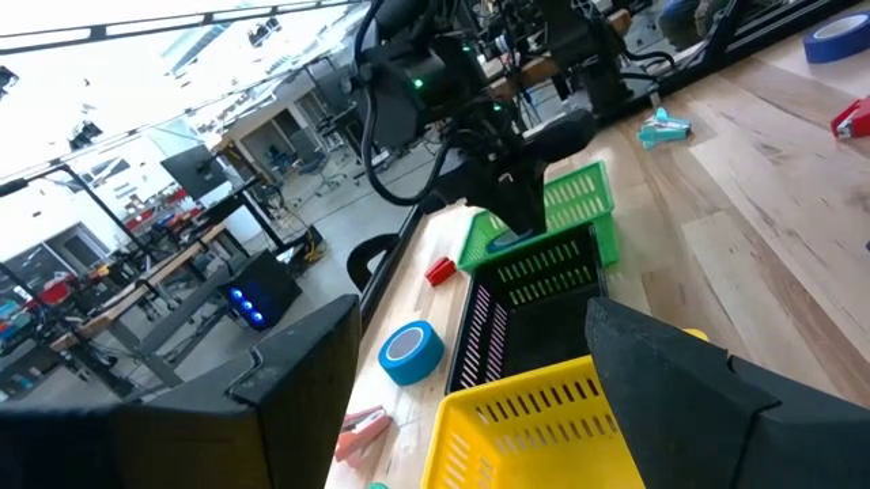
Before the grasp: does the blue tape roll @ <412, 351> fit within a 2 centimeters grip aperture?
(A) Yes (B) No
(B) No
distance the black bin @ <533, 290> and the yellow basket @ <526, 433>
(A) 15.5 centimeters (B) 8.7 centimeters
(A) 15.5 centimeters
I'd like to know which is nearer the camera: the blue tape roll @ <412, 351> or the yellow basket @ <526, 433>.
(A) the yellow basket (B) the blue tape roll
(A) the yellow basket
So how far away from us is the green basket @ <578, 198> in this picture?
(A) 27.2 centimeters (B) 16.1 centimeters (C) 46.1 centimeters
(C) 46.1 centimeters
